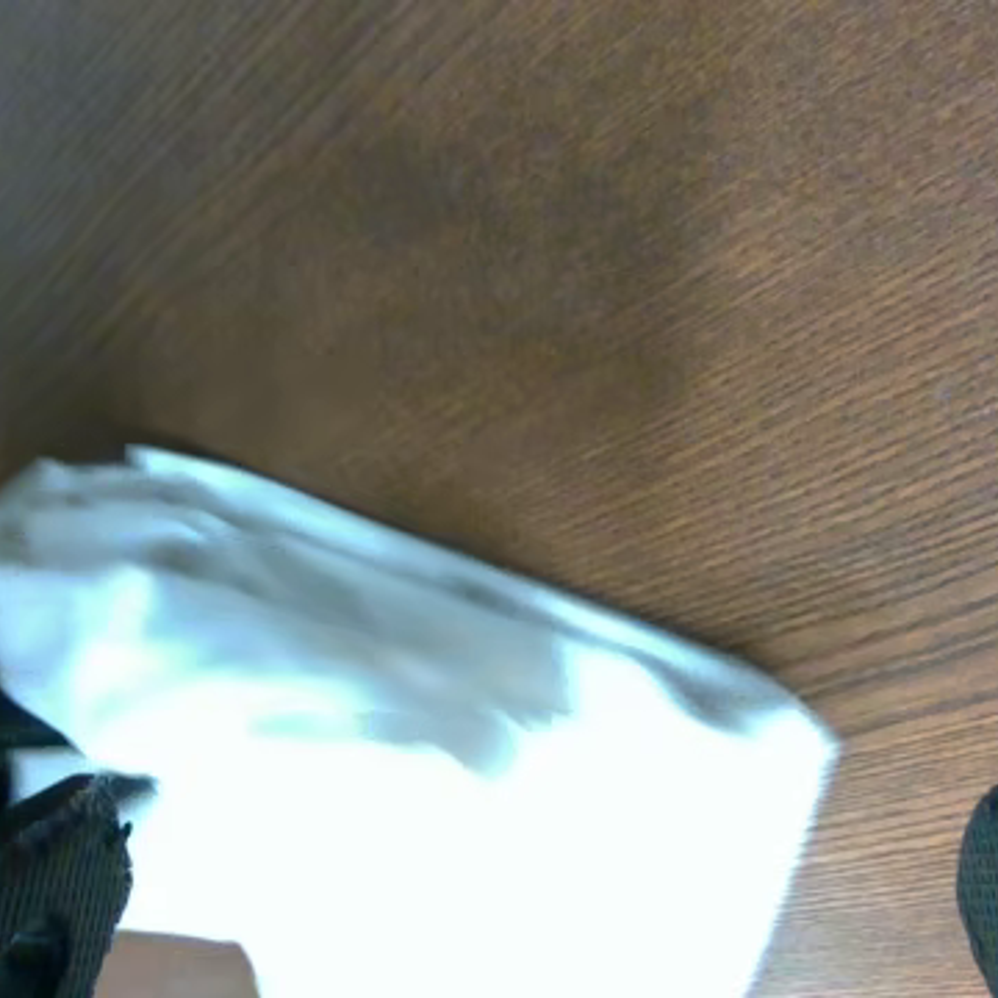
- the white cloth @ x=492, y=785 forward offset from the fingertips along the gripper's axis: 10 centimetres
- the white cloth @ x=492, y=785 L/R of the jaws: Left
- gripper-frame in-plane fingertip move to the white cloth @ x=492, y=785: Left by 1 centimetre and down by 9 centimetres
